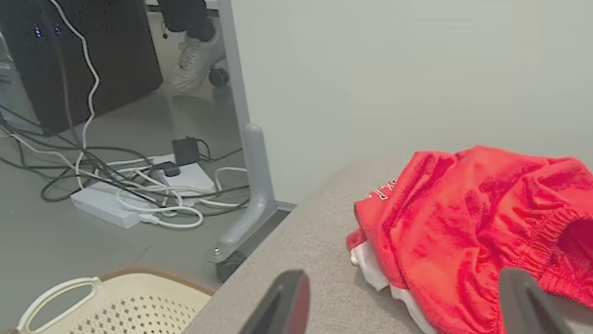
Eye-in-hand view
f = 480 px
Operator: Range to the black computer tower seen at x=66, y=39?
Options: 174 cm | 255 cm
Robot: 174 cm
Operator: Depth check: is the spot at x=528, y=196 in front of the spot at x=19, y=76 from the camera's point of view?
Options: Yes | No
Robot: Yes
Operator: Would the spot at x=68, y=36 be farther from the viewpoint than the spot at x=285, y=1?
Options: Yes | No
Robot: Yes
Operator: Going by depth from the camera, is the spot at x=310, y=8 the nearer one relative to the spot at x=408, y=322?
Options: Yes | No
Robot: No
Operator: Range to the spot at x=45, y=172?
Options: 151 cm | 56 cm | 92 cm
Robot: 151 cm
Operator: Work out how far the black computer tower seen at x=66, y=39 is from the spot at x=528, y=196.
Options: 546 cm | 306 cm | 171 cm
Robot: 171 cm
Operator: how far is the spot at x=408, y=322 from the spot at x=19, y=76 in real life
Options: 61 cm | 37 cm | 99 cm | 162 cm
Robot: 162 cm
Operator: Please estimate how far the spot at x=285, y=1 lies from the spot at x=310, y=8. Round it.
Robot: 4 cm
